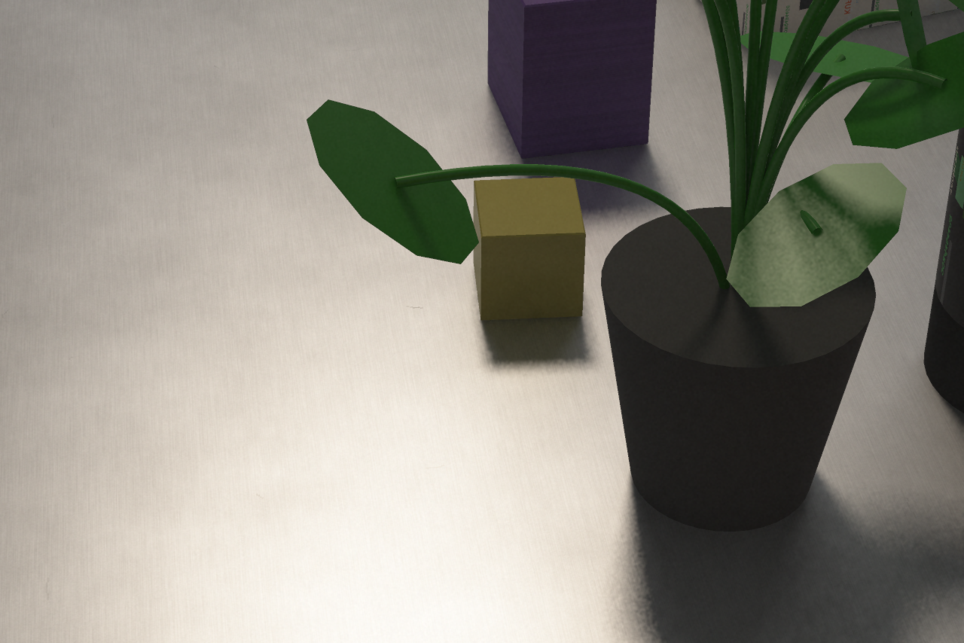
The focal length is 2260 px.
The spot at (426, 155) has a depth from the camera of 0.790 m.
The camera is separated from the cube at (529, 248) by 0.962 m.
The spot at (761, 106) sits 0.806 m from the camera.
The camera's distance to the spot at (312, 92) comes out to 1.136 m.
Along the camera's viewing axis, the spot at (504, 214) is 0.971 m out.
